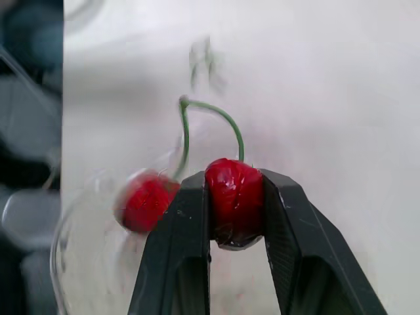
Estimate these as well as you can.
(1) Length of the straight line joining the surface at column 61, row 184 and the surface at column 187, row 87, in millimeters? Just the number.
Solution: 155
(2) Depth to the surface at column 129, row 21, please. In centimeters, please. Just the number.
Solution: 32.3
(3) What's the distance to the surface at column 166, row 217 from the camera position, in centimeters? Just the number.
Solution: 6.7
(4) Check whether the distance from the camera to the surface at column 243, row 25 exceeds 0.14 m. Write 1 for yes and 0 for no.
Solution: 1
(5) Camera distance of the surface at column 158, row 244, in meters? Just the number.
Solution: 0.062
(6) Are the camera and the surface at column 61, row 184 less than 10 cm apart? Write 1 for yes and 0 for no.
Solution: 0
